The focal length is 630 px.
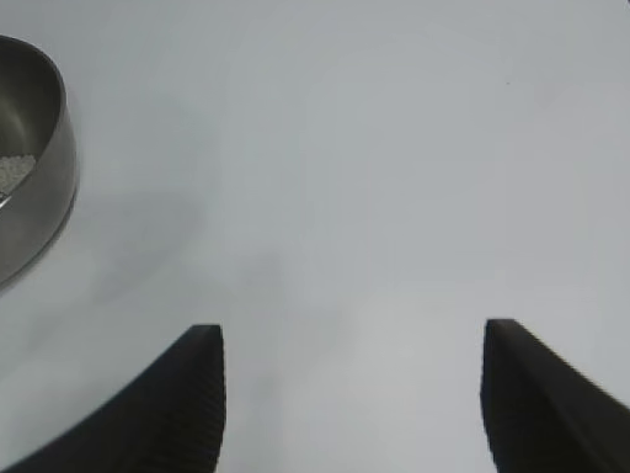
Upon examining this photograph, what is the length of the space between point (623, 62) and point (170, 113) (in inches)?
13.10

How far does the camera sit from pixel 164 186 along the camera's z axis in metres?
0.42

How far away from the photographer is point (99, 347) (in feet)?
1.15

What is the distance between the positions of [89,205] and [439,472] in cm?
26.7

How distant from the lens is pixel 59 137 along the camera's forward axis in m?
0.36

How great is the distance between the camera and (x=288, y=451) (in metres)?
0.31

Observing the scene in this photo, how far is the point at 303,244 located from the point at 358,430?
0.380ft

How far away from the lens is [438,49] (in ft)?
1.57

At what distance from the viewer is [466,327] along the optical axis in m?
0.34

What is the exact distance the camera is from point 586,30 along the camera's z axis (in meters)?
0.48

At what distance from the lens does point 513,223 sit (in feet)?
1.22

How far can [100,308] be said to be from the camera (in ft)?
1.20

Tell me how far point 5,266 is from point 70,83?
0.614ft

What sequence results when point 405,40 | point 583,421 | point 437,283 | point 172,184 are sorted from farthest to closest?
1. point 405,40
2. point 172,184
3. point 437,283
4. point 583,421

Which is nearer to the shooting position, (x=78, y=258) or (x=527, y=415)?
(x=527, y=415)

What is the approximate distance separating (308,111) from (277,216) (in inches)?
3.80

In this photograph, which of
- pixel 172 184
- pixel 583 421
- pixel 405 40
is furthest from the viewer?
pixel 405 40

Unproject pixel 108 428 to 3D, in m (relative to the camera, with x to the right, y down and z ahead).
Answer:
(-0.027, 0.025, 0.085)

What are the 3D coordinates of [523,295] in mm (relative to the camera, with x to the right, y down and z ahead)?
(114, 32, 344)

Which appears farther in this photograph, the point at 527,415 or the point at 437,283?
the point at 437,283

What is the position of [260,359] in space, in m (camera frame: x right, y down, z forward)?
(-0.029, 0.064, 0.337)

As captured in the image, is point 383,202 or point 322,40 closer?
point 383,202

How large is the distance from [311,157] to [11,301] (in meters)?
0.20
